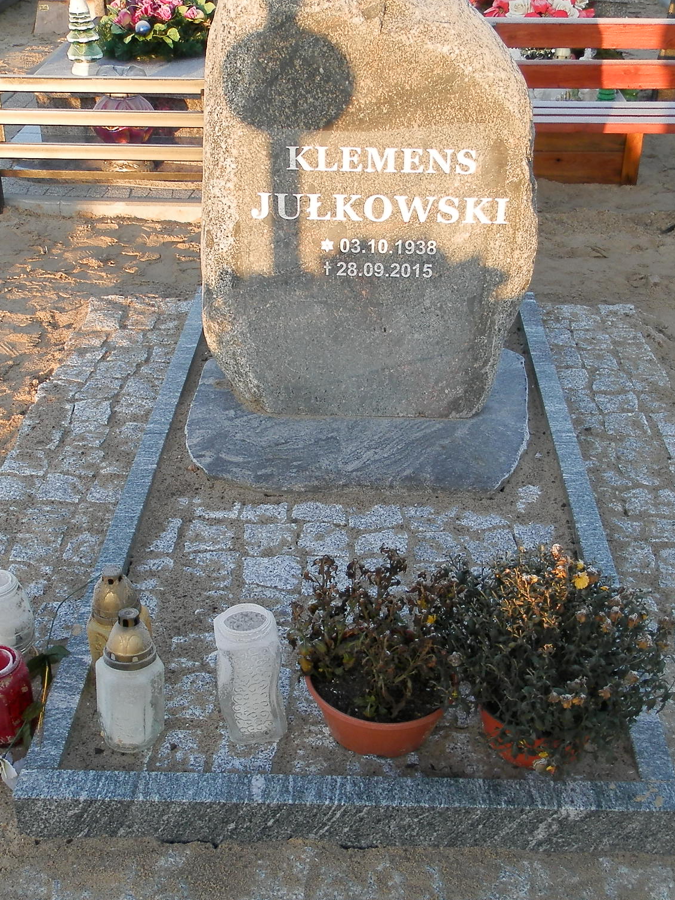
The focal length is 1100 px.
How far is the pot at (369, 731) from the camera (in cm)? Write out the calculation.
Edges: (305, 683), (442, 716)
Real span ≈ 21.3 cm
Span in pixels = √((442 - 305)² + (716 - 683)²) = 141 px
Depth = focal length · real span / span in pixels = 1100 · 21.3 / 141 = 166.2 cm
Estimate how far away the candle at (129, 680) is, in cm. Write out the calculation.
Edges: (129, 607), (128, 752)
Real span ≈ 21.0 cm
Span in pixels = √((129 - 128)² + (752 - 607)²) = 145 px
Depth = focal length · real span / span in pixels = 1100 · 21.0 / 145 = 159.3 cm
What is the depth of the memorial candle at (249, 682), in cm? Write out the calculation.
Edges: (242, 603), (255, 744)
Real span ≈ 21.0 cm
Span in pixels = √((255 - 242)² + (744 - 603)²) = 142 px
Depth = focal length · real span / span in pixels = 1100 · 21.0 / 142 = 162.7 cm
